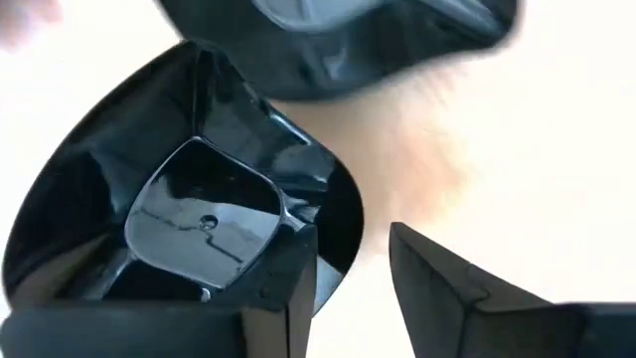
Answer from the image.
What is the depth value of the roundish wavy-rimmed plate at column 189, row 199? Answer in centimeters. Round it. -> 11 centimetres.
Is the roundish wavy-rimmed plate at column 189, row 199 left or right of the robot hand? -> Left.
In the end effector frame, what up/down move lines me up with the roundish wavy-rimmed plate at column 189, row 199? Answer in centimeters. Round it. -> Up by 1 centimetre.
